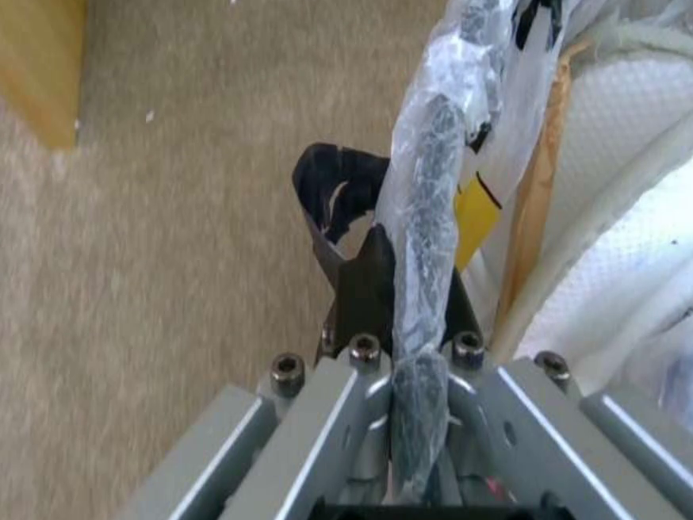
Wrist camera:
Operator: How distant is the surface at (x=212, y=135) from the surface at (x=260, y=147)?
Robot: About 5.2 cm.
Operator: How distant is the surface at (x=32, y=377) from the surface at (x=414, y=380)?
Robot: About 39.1 cm.
Operator: How distant is the surface at (x=499, y=425) from the surface at (x=124, y=105)?
Robot: About 46.1 cm.
Operator: How far away does the surface at (x=265, y=235) sit from the point where this was shot?
Robot: About 40.2 cm.
Operator: Tell me if the surface at (x=499, y=425) is beyond 20 cm from the camera.
Robot: No.
Operator: Tell me if the surface at (x=260, y=147) is nearer to the camera than 20 cm.
Robot: No.
Operator: Going by depth from the camera, is the surface at (x=32, y=377) the nearer one relative to the surface at (x=212, y=135)?
Robot: Yes.
Operator: What's the distance to the surface at (x=414, y=380) from the camera position?
Robot: About 9.4 cm.
